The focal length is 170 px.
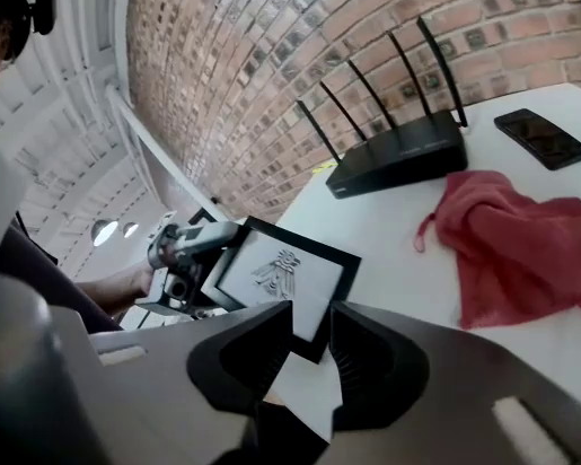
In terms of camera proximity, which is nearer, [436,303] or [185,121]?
[436,303]

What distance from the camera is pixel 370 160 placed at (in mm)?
266

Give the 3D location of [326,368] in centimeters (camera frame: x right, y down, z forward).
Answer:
(3.0, 12.9, 13.7)

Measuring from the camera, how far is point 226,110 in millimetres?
674

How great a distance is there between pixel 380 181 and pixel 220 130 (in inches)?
35.85

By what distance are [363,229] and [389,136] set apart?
0.22 m

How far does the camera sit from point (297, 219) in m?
0.41

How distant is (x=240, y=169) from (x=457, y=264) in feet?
3.60

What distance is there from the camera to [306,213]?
40.5 cm

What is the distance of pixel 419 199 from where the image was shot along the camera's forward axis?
19.0 centimetres

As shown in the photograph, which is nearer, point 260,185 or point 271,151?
point 271,151

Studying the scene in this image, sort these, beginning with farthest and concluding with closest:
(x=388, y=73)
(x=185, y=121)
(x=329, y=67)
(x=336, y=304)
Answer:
(x=185, y=121) → (x=329, y=67) → (x=388, y=73) → (x=336, y=304)

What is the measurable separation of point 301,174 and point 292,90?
36.3 centimetres

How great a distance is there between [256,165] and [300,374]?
92.5 cm

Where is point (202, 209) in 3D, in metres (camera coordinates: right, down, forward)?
(-0.848, -0.210, 1.558)

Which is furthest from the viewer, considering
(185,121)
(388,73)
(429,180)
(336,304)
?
(185,121)

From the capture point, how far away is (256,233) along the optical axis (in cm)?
20.5

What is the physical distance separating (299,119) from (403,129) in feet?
1.29

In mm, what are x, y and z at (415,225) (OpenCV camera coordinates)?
(148, -7, 171)

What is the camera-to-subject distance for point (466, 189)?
0.12m

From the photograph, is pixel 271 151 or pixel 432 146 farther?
pixel 271 151

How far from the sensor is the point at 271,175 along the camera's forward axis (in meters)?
0.89

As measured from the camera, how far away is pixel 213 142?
937 mm
